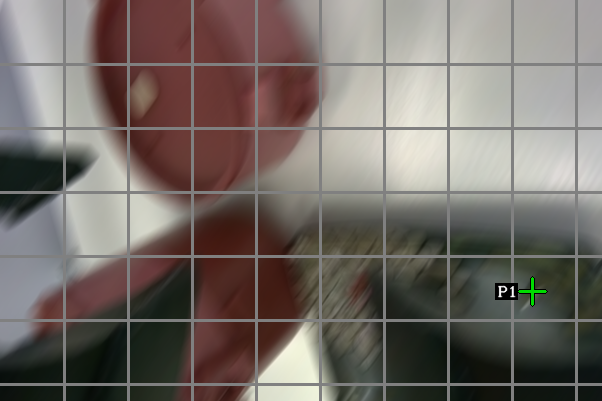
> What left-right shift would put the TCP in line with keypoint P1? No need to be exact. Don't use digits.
right five inches
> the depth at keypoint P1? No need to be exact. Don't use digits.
eight inches
